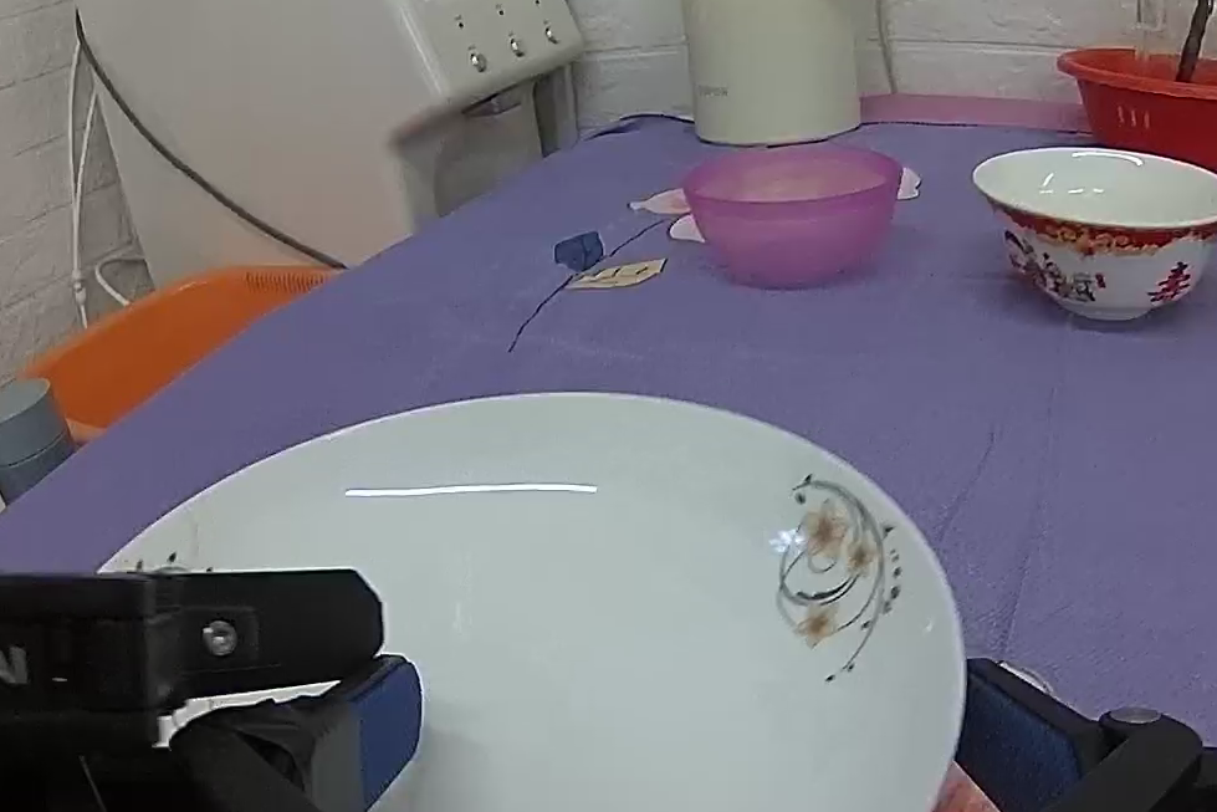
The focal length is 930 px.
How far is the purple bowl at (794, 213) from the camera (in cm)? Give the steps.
Actual size ≈ 8.6 cm
Edge pixels: (697, 225), (895, 209)
Size in the image = √((895 - 697)² + (225 - 209)²) = 199 px
Depth = focal length · actual size / size in the image = 930 · 8.6 / 199 = 40.2 cm
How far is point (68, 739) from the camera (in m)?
0.070
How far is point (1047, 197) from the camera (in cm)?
37.9
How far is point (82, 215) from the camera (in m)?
0.832
